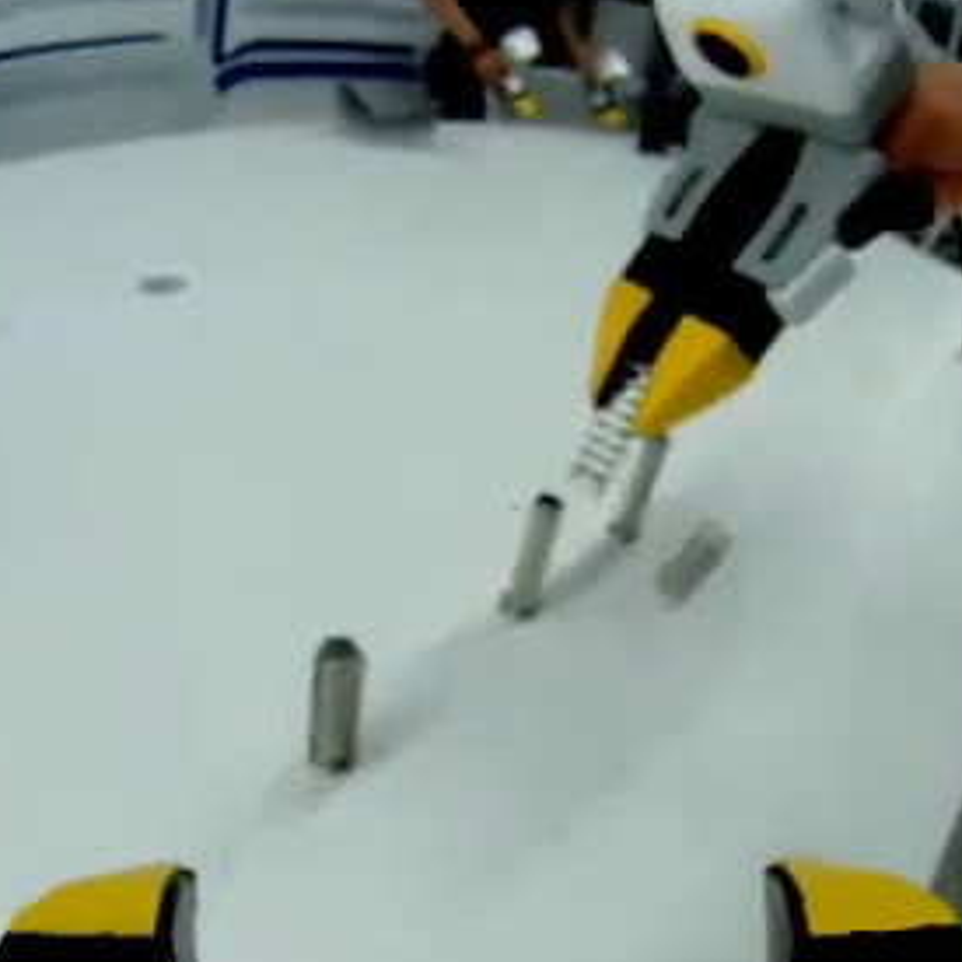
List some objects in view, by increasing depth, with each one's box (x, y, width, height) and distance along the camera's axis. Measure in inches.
- metal cylinder: [308, 637, 59, 136], 8.2 in
- metal cylinder: [500, 493, 63, 126], 11.9 in
- metal cylinder: [658, 521, 73, 88], 13.9 in
- metal cylinder: [609, 434, 59, 112], 14.1 in

